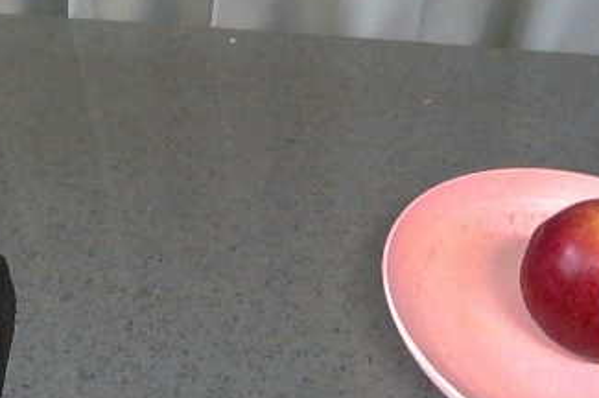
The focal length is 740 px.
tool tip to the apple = 30.5 centimeters
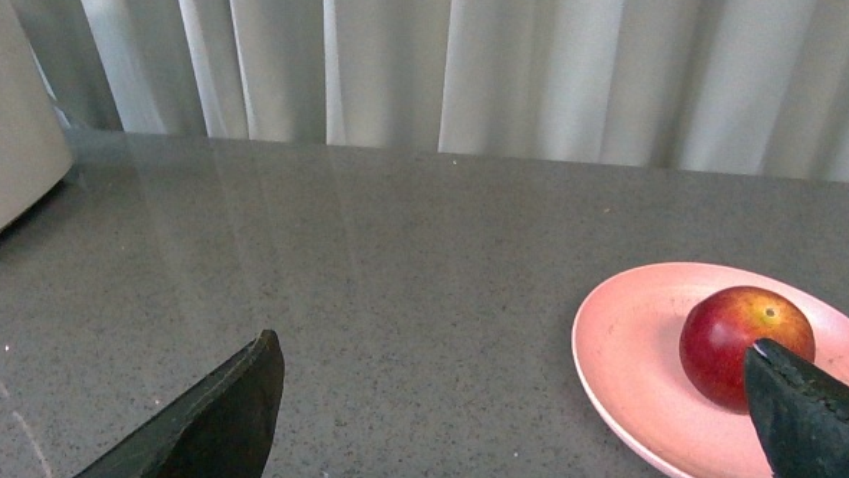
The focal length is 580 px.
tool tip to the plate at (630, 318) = 38.5 centimeters
